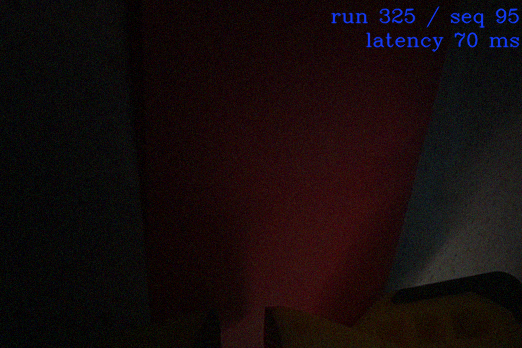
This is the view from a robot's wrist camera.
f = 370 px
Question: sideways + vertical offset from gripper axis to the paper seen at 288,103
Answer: 0.012 meters right; 0.051 meters up

